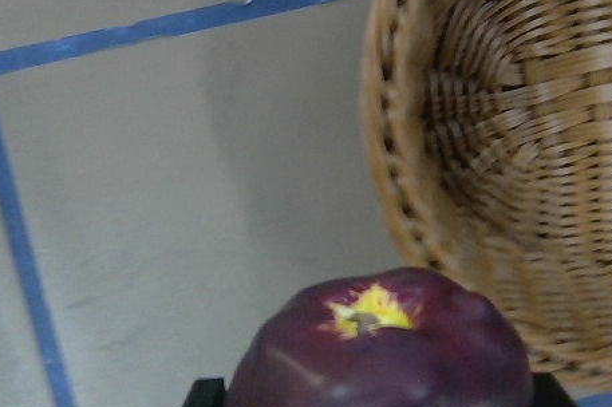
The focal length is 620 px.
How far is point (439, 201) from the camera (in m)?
0.274
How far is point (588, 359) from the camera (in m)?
0.246
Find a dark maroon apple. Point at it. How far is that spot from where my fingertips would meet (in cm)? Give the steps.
Where the fingertips would meet: pixel (371, 406), depth ≈ 16.0 cm
Dark maroon apple: pixel (385, 386), depth ≈ 11.4 cm
Ahead = object depth - fingertip depth = 11.4 - 16.0 = -4.6 cm
Right of the fingertips ≈ -0.1 cm
Down from the fingertips ≈ -2.1 cm
Straight-line distance = √(ahead² + right² + down²) = √((-4.6)² + (-0.1)² + (-2.1)²) = 5.1 cm
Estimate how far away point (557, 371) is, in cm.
24.5
